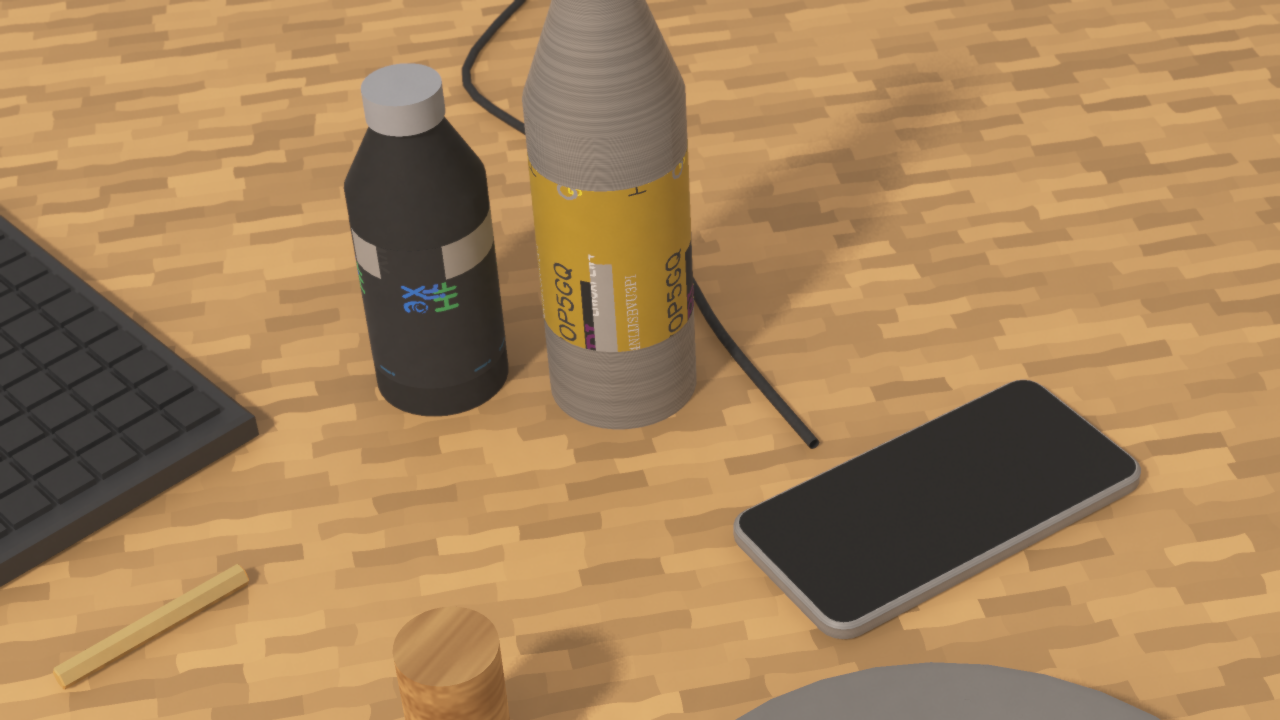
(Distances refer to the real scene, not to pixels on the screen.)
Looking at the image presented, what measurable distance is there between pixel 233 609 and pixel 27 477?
107mm

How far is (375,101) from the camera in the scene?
72.4cm

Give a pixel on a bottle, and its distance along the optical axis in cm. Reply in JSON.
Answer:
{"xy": [424, 249], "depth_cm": 74.7}

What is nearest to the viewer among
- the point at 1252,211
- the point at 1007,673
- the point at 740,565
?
the point at 1007,673

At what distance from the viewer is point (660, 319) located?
76.0cm

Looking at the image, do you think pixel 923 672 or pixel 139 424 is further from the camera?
pixel 139 424

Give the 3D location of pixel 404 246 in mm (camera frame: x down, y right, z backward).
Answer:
(-43, -89, -746)

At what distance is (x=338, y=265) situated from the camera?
0.88 metres

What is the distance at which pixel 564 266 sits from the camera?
2.442ft

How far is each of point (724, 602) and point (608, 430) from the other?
10.5 centimetres

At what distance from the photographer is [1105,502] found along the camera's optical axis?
739mm

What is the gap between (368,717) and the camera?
0.68 meters

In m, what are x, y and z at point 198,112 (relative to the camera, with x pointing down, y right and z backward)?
(-0.123, -0.220, -0.987)

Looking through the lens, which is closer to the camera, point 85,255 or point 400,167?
point 400,167

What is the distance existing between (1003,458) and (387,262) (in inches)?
9.68

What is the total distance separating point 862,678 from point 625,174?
198mm

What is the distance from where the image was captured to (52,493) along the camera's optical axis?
750 mm

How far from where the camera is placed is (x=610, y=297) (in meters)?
0.75
